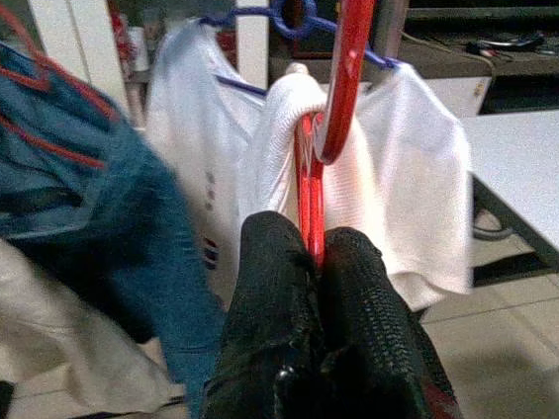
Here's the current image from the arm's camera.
1. The point at (122, 52) or the point at (283, 247): which one is nearer the camera?
point at (283, 247)
2. The point at (262, 173) or the point at (329, 98): which one is nearer the camera?
point at (329, 98)
3. The point at (338, 149) or the point at (36, 126): which one is nearer the camera?
point at (338, 149)
4. In three-dimensional space, how far apart are the point at (36, 126) and the point at (329, 98)? Answer in m. Number only.
0.359
5. Next, the distance between the point at (122, 52) and the point at (73, 187). Answer in m. Number only.
0.496
